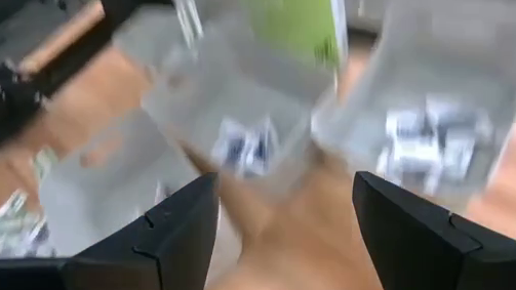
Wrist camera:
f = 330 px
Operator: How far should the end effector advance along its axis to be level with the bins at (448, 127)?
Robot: 20 centimetres.
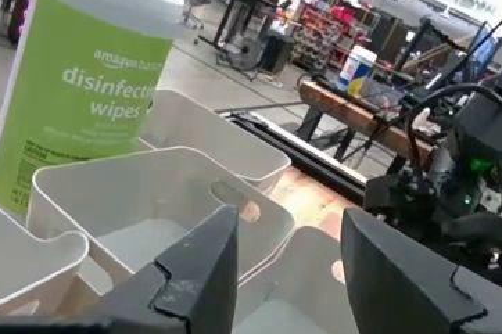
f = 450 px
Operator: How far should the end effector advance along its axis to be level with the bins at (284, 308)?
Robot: 24 centimetres.
